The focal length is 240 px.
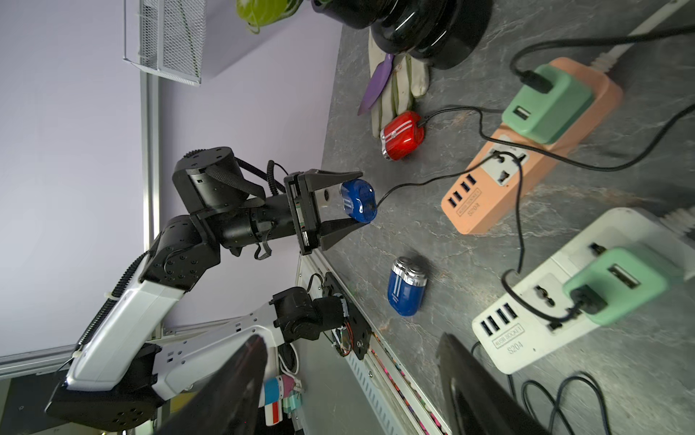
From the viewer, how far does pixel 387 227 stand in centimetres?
41.5

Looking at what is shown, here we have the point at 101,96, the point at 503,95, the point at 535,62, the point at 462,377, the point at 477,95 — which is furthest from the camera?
the point at 101,96

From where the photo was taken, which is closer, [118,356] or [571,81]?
[571,81]

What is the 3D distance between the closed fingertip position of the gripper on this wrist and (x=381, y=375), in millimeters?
396

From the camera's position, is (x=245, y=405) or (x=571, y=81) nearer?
(x=245, y=405)

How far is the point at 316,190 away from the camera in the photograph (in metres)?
0.292

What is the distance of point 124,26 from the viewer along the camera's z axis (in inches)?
18.23

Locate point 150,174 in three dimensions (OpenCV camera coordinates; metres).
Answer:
(-0.440, -0.076, 0.539)

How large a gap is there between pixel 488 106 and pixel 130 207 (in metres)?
0.722

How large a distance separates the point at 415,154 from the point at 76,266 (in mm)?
759

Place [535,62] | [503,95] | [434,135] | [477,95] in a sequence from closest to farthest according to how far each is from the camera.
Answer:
[535,62] → [503,95] → [477,95] → [434,135]

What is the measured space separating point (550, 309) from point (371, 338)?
1.039 ft

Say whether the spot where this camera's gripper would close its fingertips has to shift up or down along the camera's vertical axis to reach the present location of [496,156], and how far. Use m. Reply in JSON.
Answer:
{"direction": "up", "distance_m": 0.099}

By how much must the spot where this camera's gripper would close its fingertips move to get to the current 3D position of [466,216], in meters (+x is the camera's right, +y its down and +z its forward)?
(0.123, -0.045, 0.163)

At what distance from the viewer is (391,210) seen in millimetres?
409

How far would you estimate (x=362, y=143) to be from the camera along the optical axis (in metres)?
0.491

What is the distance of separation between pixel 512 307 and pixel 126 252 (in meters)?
0.767

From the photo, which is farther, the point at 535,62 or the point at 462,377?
the point at 535,62

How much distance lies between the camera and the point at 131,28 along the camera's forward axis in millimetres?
447

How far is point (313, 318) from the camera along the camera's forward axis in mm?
463

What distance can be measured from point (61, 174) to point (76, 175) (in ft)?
0.068

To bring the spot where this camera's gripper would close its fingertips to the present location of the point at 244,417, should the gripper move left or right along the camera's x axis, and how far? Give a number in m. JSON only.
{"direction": "left", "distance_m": 0.036}

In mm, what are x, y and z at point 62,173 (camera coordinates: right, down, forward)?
(-578, -70, 489)

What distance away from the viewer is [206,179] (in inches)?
10.31

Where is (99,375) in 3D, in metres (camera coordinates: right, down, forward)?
(-0.304, 0.185, 0.295)

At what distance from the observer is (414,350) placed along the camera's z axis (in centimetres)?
35.5

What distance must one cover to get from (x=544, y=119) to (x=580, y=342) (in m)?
0.172
